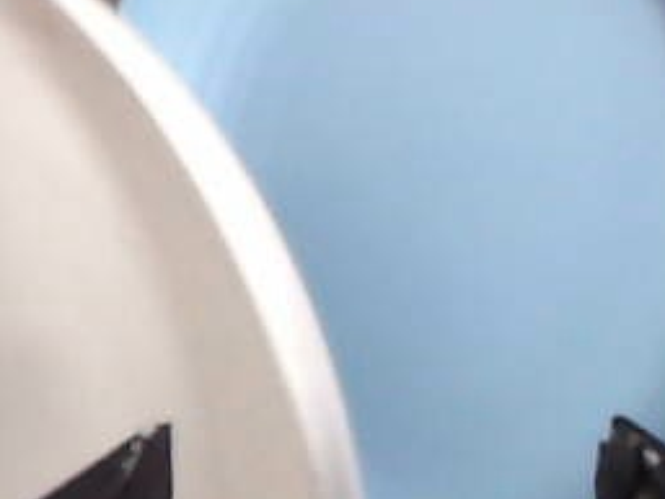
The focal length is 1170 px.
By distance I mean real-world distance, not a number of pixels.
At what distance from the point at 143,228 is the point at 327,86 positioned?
0.121m

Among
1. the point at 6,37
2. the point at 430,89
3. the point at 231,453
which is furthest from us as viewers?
the point at 430,89

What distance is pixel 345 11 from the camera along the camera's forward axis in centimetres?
29.2

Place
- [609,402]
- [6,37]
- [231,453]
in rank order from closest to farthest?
[231,453]
[6,37]
[609,402]

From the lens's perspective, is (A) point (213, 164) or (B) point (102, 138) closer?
(A) point (213, 164)

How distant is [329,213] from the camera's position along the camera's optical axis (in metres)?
0.302

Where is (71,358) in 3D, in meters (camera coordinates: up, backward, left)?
(-0.019, -0.208, 0.045)

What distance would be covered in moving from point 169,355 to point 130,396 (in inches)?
0.58

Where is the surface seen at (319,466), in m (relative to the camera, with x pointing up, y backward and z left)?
(-0.027, -0.149, 0.002)

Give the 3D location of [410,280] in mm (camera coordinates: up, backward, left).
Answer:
(-8, -291, -19)

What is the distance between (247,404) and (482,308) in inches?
4.77

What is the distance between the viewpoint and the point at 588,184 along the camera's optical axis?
261mm

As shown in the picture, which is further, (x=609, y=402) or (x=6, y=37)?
(x=609, y=402)

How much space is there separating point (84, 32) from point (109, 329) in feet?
0.183

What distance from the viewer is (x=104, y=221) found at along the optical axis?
196mm

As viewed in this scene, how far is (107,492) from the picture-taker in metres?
0.113

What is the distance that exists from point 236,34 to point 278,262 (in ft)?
0.529

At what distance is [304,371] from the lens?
0.148 m

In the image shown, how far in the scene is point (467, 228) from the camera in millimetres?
280

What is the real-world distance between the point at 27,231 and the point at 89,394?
0.100 ft

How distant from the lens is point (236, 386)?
0.171 metres

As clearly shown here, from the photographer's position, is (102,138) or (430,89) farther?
(430,89)

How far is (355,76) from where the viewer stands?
0.294 metres
